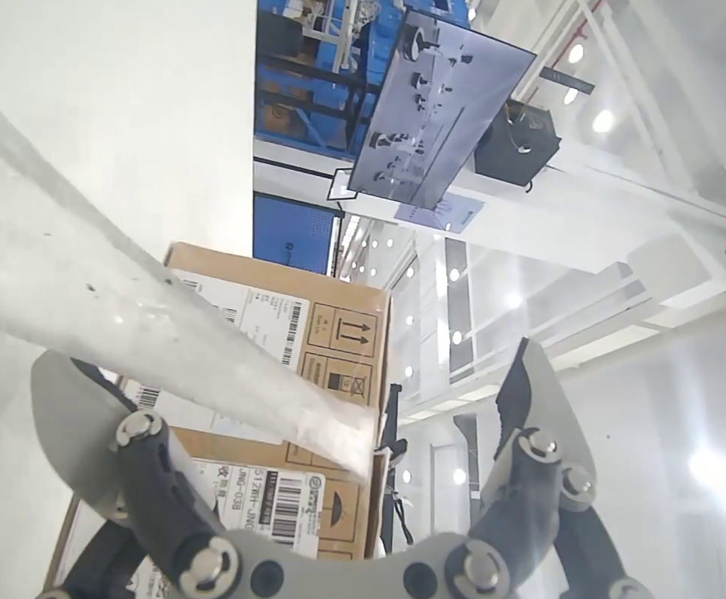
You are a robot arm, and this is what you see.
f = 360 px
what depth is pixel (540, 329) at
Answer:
Around 4.91 m.
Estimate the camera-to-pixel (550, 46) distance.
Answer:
Around 4.80 m.
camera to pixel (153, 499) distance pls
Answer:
Around 0.07 m.
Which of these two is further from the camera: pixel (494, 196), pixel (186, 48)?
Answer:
Pixel (494, 196).
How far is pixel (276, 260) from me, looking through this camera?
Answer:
Around 3.63 m.
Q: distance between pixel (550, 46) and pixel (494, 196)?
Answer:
Around 2.71 m.
